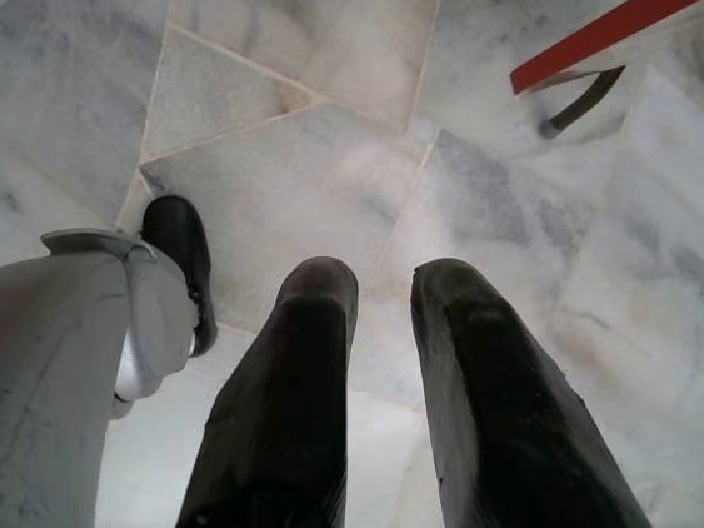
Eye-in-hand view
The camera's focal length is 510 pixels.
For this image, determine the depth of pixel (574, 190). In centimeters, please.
Pixel (574, 190) has a depth from the camera of 71.3 cm.
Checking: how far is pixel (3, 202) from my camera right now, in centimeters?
The depth of pixel (3, 202) is 54.3 cm.
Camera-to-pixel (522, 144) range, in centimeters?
The camera is separated from pixel (522, 144) by 68.0 cm.
